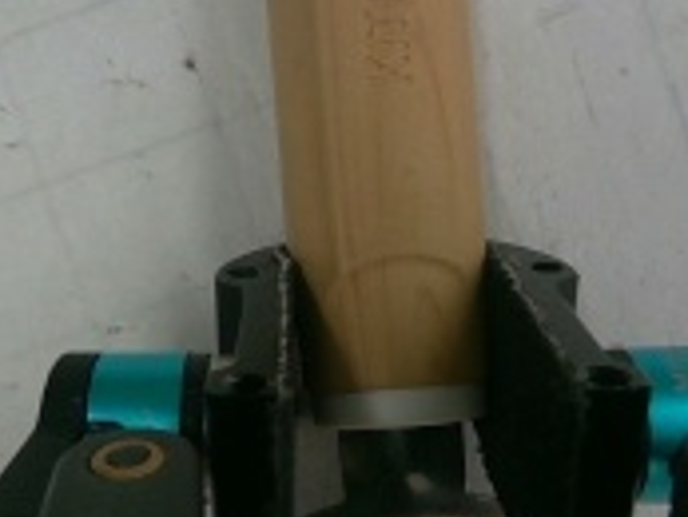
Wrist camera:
**Identify whichever of pixel x=93, y=41 and the wooden-handled steel ladle at x=371, y=89 lies farther from the camera.**
Pixel x=93, y=41.

**Is pixel x=507, y=121 more in the foreground than pixel x=542, y=336? (Y/N)**
N.

**Say whether pixel x=344, y=61 is located less than 20 centimetres from the camera that shot this. (Y/N)**
Y.

**Give the depth of pixel x=586, y=379 relative to the camera. (in centimetres) A rough figure will do.**
7 centimetres.

**closer to camera: pixel x=359, y=13 or pixel x=165, y=69?**
Pixel x=359, y=13.

**How far apart, point to point, are pixel x=586, y=379 and pixel x=359, y=13 in centimetres? A rough figure will do.**
4 centimetres.

**How far is pixel x=165, y=69 to the wooden-handled steel ladle at x=371, y=89 in centimetres? A rough figure will do.**
4 centimetres.

